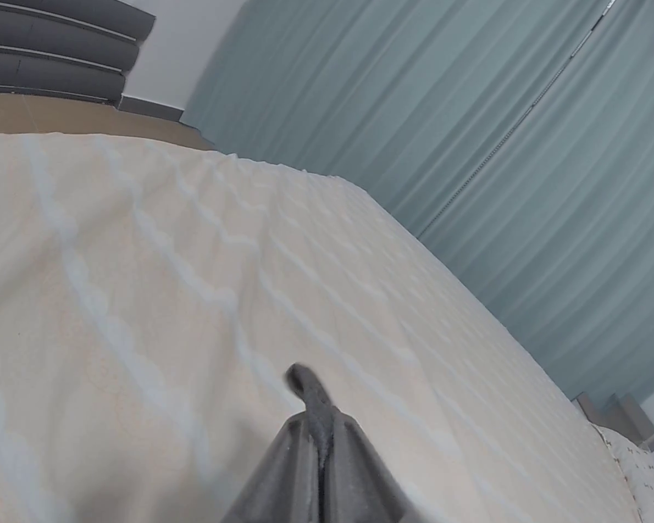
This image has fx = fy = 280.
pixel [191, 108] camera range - 166.7 centimetres
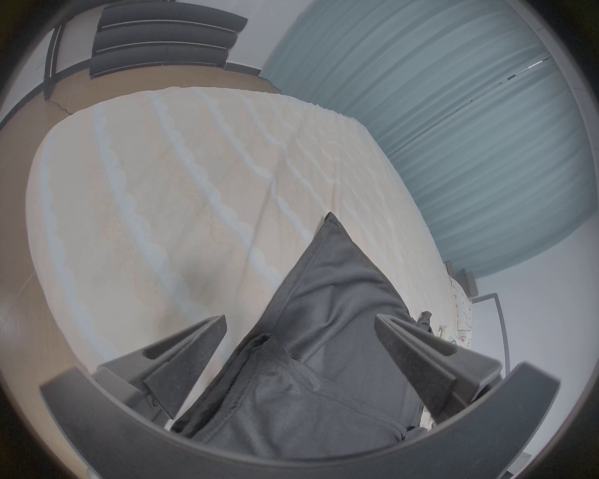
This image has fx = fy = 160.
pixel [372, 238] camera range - 32.8 centimetres
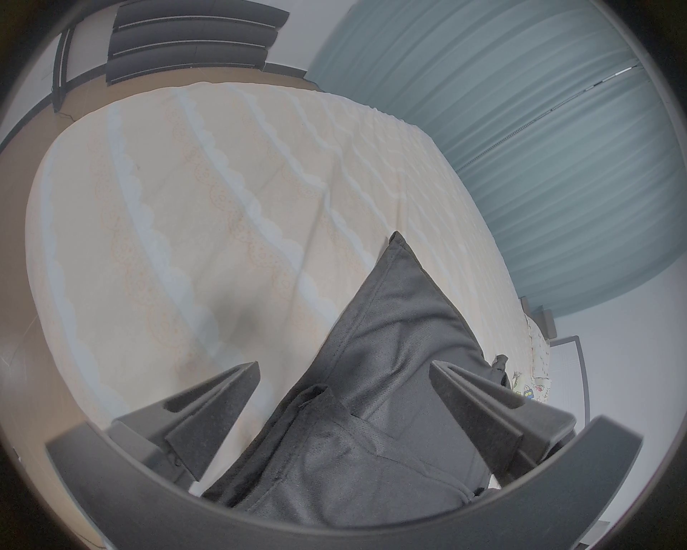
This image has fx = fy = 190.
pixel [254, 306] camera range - 11.4 centimetres
